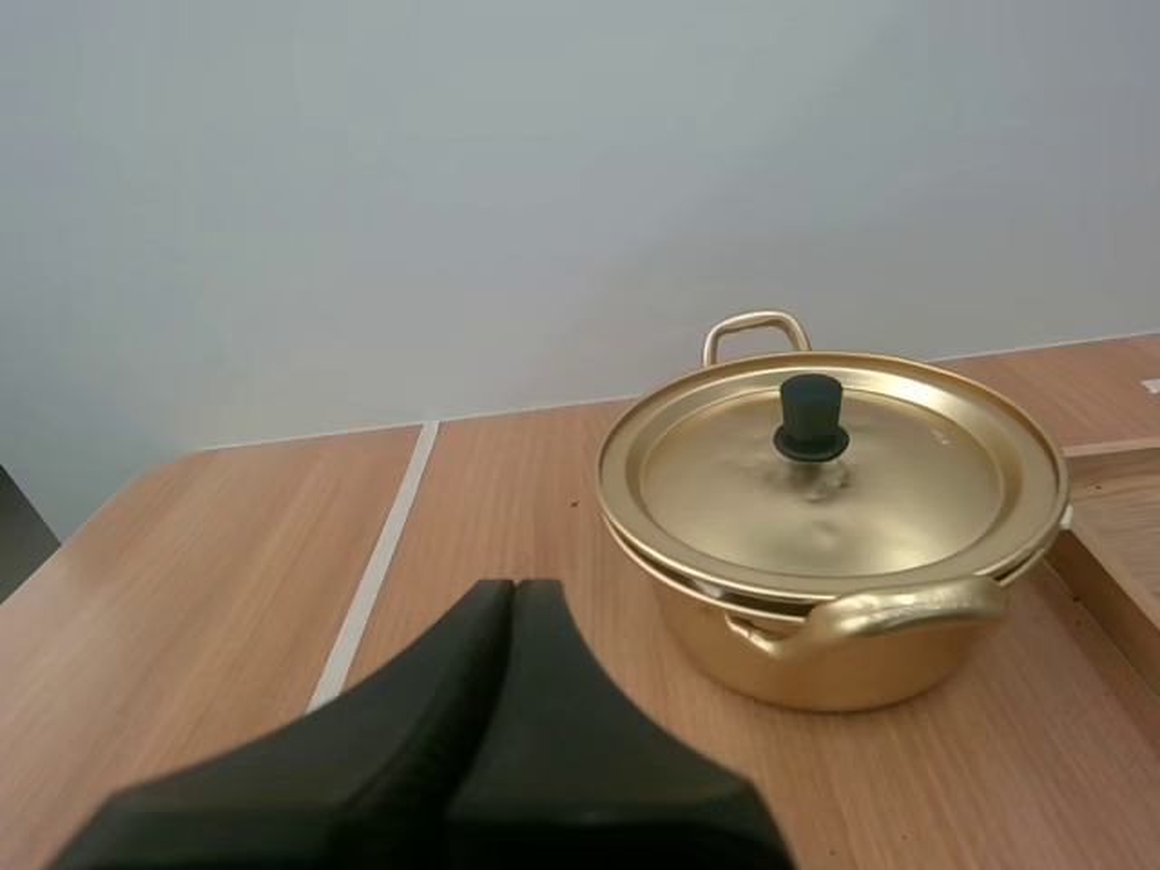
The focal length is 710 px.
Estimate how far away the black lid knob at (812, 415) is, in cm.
26.9
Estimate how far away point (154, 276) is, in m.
0.448
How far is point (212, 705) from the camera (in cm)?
30.1
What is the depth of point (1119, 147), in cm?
40.3
